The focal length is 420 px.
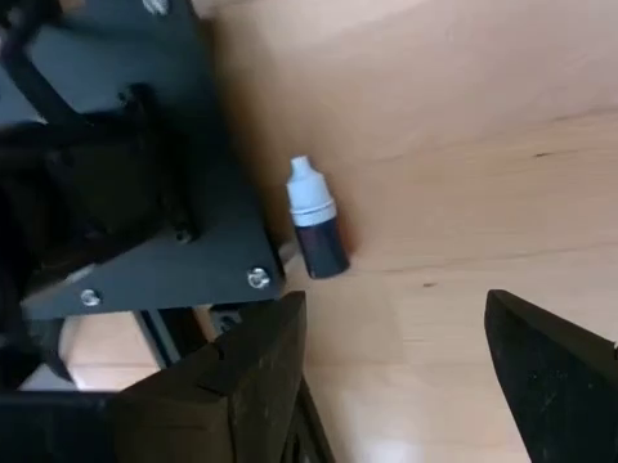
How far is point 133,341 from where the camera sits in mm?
259

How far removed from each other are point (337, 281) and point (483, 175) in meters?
0.078

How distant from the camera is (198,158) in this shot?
16.4cm

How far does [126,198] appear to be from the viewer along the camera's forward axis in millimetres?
141

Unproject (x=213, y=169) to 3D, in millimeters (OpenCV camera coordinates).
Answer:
(-36, -24, 164)

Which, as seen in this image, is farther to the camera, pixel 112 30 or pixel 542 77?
pixel 112 30

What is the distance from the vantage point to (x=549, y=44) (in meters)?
0.121

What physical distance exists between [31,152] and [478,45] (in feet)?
0.451

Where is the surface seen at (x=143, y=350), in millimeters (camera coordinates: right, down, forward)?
(-99, 72, 259)

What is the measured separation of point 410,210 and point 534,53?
0.220 feet

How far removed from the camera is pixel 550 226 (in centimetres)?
14.0

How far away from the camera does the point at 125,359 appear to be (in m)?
0.274

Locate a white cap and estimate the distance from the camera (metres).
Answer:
(309, 192), 0.162 metres

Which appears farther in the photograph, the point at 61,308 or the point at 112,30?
the point at 61,308

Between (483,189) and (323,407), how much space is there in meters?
0.143

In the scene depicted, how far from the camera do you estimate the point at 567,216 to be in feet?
0.447

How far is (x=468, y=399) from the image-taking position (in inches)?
7.08

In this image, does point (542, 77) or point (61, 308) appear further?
point (61, 308)
